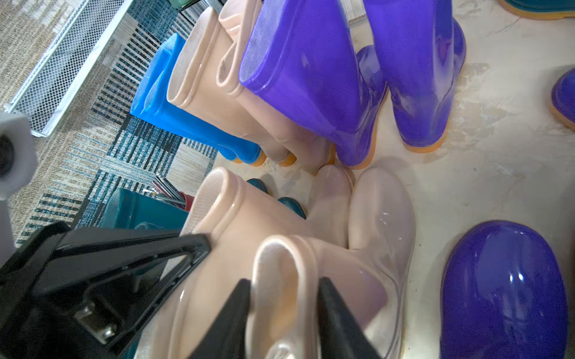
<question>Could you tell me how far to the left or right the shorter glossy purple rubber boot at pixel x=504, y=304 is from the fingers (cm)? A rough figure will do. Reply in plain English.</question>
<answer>The lateral shift required before the jaws line up with the shorter glossy purple rubber boot at pixel x=504, y=304 is 21 centimeters to the right.</answer>
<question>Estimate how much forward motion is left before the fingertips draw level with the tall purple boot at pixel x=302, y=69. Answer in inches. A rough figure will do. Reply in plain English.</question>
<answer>Counting only the direction the gripper points, the tall purple boot at pixel x=302, y=69 is ahead of the jaw tips by 6 inches.</answer>
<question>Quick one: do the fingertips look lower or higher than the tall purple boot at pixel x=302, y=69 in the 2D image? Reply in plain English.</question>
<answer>In the 2D image, the fingertips appear lower than the tall purple boot at pixel x=302, y=69.</answer>
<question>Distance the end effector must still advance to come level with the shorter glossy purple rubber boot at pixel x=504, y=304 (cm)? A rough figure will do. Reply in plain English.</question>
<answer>Along the gripper's pointing direction, the shorter glossy purple rubber boot at pixel x=504, y=304 lies ahead of the fingertips by 6 centimeters.</answer>
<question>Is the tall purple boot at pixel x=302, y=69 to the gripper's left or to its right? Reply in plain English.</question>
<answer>Horizontally, the tall purple boot at pixel x=302, y=69 is offset from the gripper to the right.</answer>
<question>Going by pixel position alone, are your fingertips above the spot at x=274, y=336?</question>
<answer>Yes.</answer>
